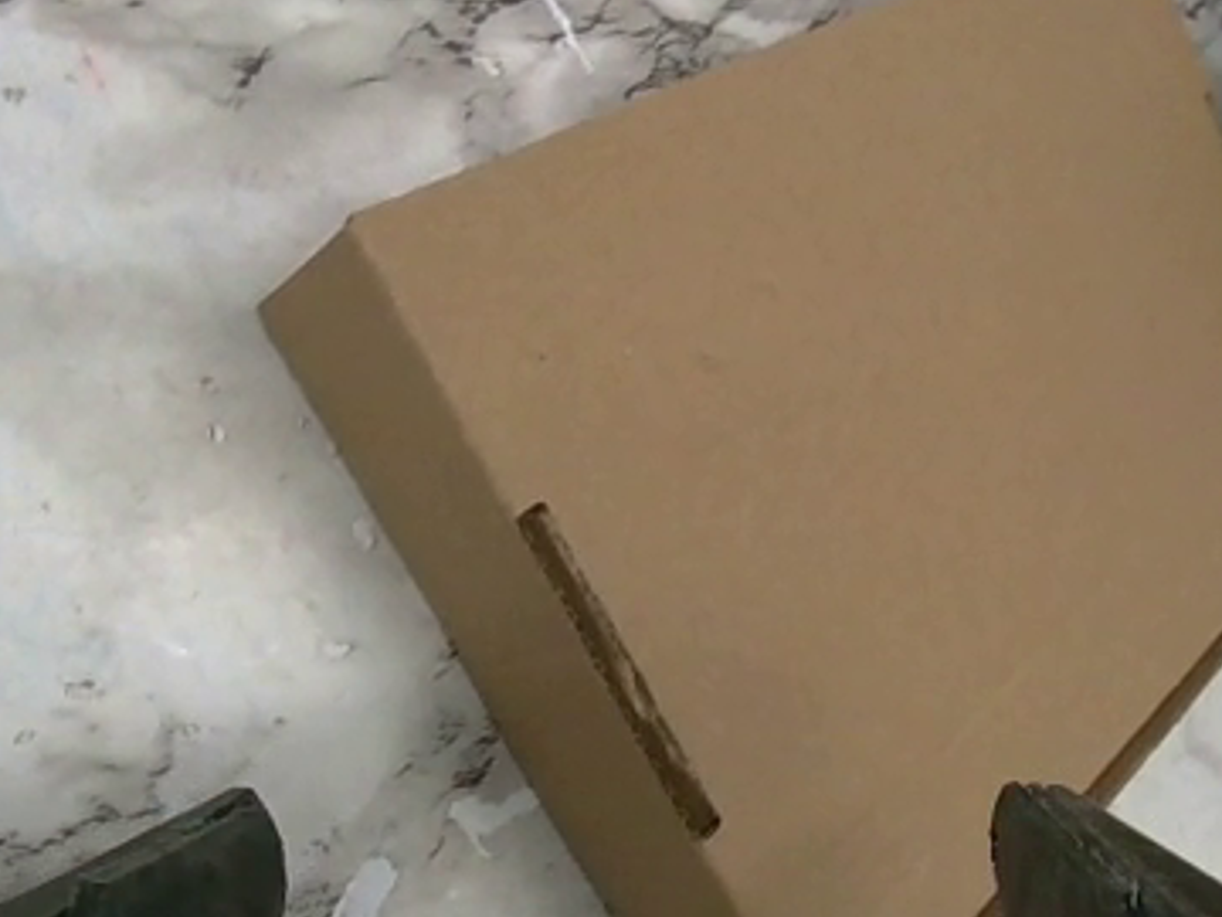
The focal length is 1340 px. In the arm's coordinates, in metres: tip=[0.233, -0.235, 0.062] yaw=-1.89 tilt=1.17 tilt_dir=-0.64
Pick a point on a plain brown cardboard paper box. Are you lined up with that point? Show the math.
Plain brown cardboard paper box: at (836, 429)
Where the gripper would land if it went straight down: (435, 833)
Offset right in the picture ≈ 0.046 m
Offset up in the picture ≈ 0.061 m
Picture right, in the arm's axes = (cos(yaw), sin(yaw)) = (cos(-1.89), sin(-1.89)) = (-0.314, -0.949)
Picture up, in the arm's axes = (-sin(yaw), cos(yaw)) = (0.949, -0.314)
Move = offset right × picture right + offset up × picture up = 0.046 × (-0.314, -0.949) + 0.061 × (0.949, -0.314) = (0.043, -0.063) m
New position = tip + move = (0.233, -0.235) + (0.043, -0.063) = (0.276, -0.298) m
Distance to move = √(0.043² + (-0.063)²) = 0.076 m
Lined up (within 0.02 m)? 0.076 ≥ 0.02, so no
